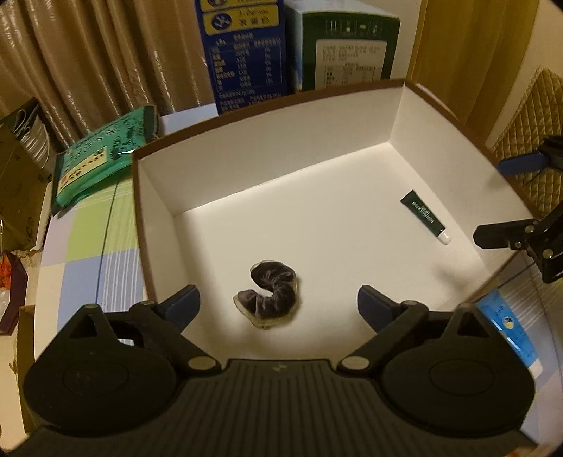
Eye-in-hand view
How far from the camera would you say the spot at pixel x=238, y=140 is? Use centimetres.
~26.8 cm
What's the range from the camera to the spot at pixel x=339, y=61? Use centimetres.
~26.2 cm
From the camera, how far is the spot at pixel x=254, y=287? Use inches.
~10.5 in
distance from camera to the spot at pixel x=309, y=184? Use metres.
~0.335 m
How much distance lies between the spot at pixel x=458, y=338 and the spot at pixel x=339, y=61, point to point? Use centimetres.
~30.5 cm
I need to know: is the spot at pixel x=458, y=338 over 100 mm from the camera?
no
